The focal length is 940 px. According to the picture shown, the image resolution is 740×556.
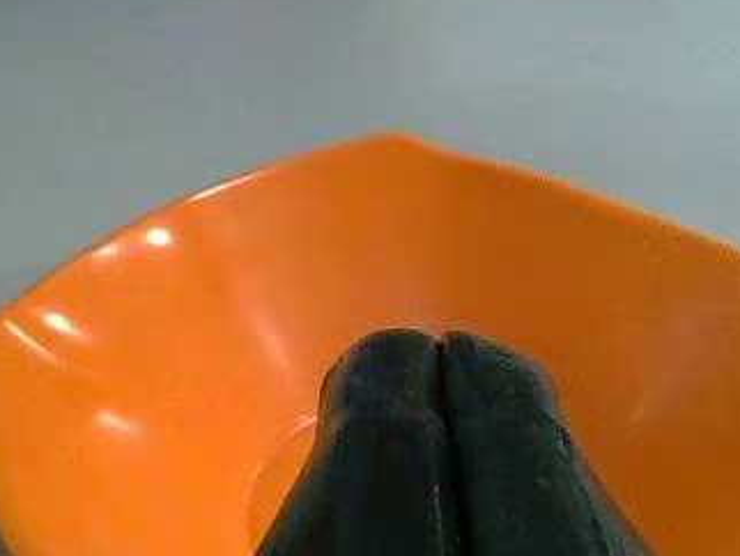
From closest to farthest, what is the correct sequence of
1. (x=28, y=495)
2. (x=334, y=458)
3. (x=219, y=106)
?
(x=334, y=458)
(x=28, y=495)
(x=219, y=106)

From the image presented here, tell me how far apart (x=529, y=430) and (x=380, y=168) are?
0.195 m

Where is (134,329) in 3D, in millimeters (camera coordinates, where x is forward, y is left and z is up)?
(214, 54, -12)

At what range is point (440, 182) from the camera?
0.263 meters

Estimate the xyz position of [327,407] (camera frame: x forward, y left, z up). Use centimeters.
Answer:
(8.6, 0.4, -1.2)

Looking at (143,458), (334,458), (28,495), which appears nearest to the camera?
(334,458)

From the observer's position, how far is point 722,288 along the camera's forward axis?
231 millimetres

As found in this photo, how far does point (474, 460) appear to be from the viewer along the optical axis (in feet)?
0.234

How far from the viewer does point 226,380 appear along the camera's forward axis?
0.746ft

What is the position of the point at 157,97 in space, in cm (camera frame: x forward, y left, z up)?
(43.7, 10.0, 8.4)

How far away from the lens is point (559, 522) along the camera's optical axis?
0.065m

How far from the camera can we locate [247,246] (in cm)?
24.6

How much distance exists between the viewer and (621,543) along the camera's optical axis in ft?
0.215

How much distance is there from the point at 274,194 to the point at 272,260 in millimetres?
19

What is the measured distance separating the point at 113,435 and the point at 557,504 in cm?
14.5

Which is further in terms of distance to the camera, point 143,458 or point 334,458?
point 143,458

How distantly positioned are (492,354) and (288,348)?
16.0 cm

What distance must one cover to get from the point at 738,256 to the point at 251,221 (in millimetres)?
124

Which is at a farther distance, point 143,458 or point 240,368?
point 240,368

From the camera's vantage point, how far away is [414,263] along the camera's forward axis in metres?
0.258

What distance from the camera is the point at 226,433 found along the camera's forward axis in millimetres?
220

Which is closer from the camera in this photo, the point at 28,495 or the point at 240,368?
the point at 28,495

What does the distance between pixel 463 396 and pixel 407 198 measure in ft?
0.607
